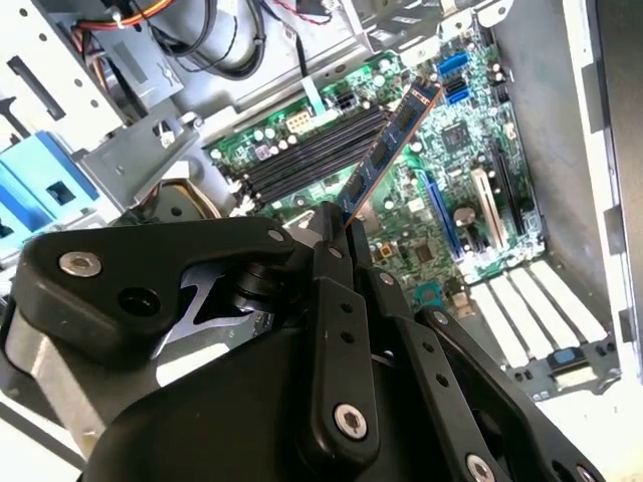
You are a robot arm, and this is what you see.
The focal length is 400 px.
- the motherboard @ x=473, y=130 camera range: 33.3 cm
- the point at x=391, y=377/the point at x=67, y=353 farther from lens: the point at x=391, y=377
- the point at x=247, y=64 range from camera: 31.8 cm
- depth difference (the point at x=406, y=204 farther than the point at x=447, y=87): 5.9 cm
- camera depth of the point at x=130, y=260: 7.6 cm
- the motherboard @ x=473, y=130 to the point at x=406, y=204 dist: 8.5 cm
